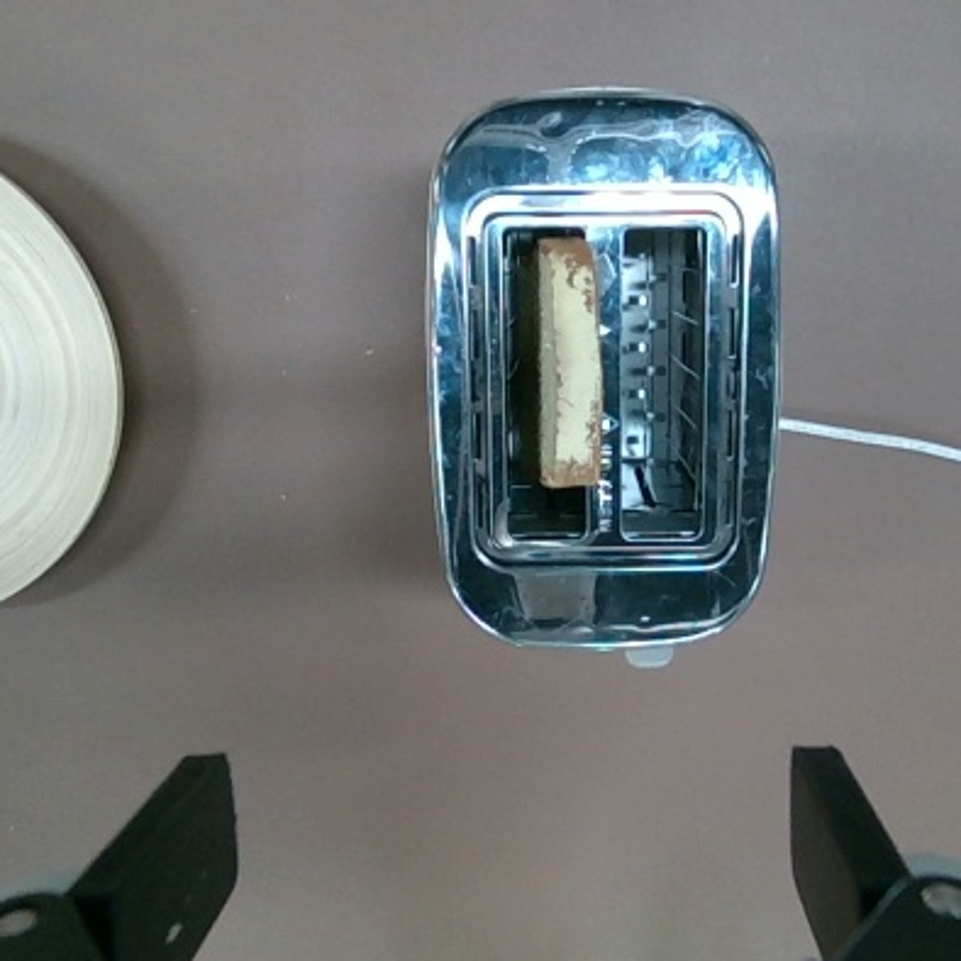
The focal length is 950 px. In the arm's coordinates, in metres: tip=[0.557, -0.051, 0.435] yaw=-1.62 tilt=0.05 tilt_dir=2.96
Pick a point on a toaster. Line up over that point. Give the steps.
Toaster: at (610, 406)
Going straight down, the gripper lands at: (548, 478)
Offset right in the image ≈ 0.027 m
Offset up in the image ≈ 0.024 m
Image right, in the arm's axes = (cos(yaw), sin(yaw)) = (cos(-1.62), sin(-1.62)) = (-0.049, -0.999)
Image up, in the arm's axes = (-sin(yaw), cos(yaw)) = (0.999, -0.049)
Move = offset right × image right + offset up × image up = 0.027 × (-0.049, -0.999) + 0.024 × (0.999, -0.049) = (0.023, -0.028) m
Target = tip + move = (0.557, -0.051) + (0.023, -0.028) = (0.580, -0.079) m
Distance to move = √(0.023² + (-0.028)²) = 0.036 m
Already lined up (within 0.02 m)? 0.036 ≥ 0.02, so no
